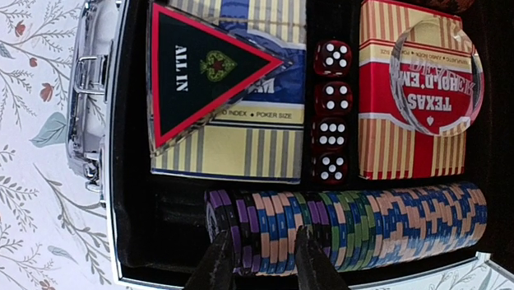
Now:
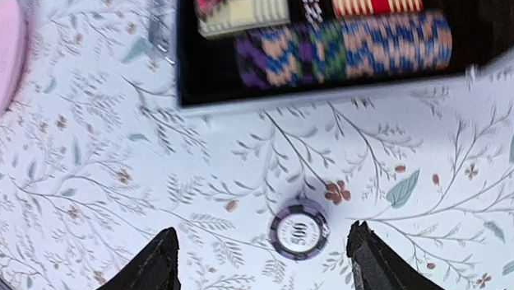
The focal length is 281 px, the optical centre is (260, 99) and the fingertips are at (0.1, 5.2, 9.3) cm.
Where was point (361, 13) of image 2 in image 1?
[397, 177]
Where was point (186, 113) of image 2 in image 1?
[129, 285]
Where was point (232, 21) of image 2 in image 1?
[206, 163]
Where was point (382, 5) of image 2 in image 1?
[423, 167]
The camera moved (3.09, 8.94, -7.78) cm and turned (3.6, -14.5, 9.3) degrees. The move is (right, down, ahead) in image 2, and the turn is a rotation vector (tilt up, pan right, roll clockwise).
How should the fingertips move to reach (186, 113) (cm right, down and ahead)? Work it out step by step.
In image 1: (129, 285)
Lens distortion: too large to triangulate
Depth ≈ 18.5 cm
Right of the camera ≈ -5.0 cm
Down from the camera ≈ 1.0 cm
From the fingertips = (right, down, depth) - fingertips = (-5.0, 1.0, 18.5) - (0.1, 5.2, 9.3) = (-5.1, -4.2, 9.2) cm
If I closed now, would that point be between the fingertips? no
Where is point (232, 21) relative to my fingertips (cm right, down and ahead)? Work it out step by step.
In image 1: (206, 163)
Lens distortion: small
With the camera's turn undone = (206, 163) rotated by (-3.6, 14.5, -9.3) degrees = (290, 183)
Shift in y = 183 - 21 = 162 px
Pixels from centre = 183 - 99 = 84 px
Depth = (focal length * move down - pixels from centre * move ahead) / shift = (281 * 8.94 - 84 * (-7.78)) / 162 = (2512.14 - (-653.52)) / 162 = 3165.66 / 162 = 19.5 cm
Right of the camera = (x - centre x) * depth / focal length = (232 - 260) * 19.5 / 281 = -1.9 cm
Down from the camera = (y - centre y) * depth / focal length = (21 - 99) * 19.5 / 281 = -5.4 cm
From the fingertips = (right, down, depth) - fingertips = (-1.9, -5.4, 19.5) - (0.1, 5.2, 9.3) = (-2.0, -10.6, 10.2) cm
If I closed now, would that point be between the fingertips? no
